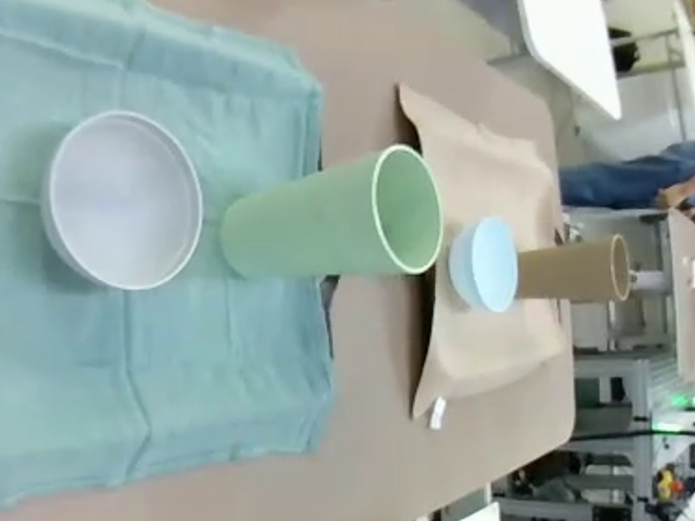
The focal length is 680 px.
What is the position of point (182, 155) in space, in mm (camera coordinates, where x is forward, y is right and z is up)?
(484, -120, 78)

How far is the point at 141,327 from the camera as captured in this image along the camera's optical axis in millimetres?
493

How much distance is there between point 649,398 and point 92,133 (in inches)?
111.90

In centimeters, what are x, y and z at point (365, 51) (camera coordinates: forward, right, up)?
(84.8, 2.4, 27.1)

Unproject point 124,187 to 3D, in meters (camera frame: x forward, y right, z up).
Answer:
(0.463, -0.158, 0.054)

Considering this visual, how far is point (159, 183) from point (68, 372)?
0.493 feet

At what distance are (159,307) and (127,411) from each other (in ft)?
0.282

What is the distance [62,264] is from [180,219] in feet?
0.300

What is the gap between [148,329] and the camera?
50.0cm

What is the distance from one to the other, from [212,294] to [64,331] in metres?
0.141

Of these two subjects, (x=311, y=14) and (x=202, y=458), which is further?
(x=311, y=14)

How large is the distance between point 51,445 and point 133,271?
0.131 m

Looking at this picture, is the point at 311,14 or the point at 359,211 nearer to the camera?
the point at 359,211

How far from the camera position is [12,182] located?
40.8 cm

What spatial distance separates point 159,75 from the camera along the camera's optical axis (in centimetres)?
52.4

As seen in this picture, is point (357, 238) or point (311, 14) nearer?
point (357, 238)

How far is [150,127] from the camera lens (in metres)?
0.472

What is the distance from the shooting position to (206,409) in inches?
20.91

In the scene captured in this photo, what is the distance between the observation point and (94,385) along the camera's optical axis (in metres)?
0.449

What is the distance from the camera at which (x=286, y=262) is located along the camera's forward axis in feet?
1.704

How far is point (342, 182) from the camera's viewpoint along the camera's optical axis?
0.479 m
